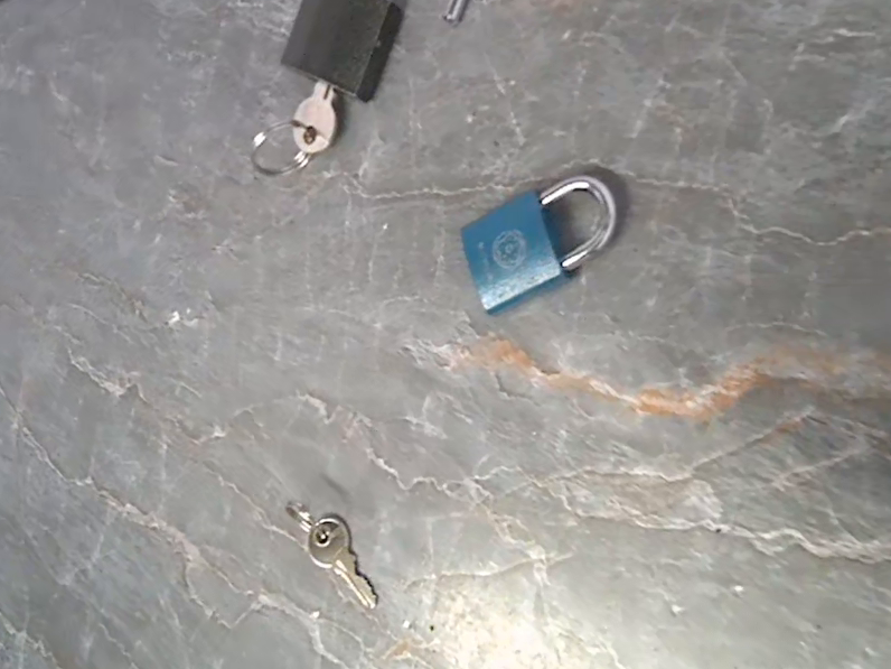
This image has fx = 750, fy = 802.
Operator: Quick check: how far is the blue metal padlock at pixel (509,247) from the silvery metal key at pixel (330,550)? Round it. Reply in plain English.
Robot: Close to 11 cm.
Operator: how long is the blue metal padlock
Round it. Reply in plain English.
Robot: Around 4 cm, longest side.
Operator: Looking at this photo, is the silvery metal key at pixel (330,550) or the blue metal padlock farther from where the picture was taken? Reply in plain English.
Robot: The silvery metal key, it's more distant.
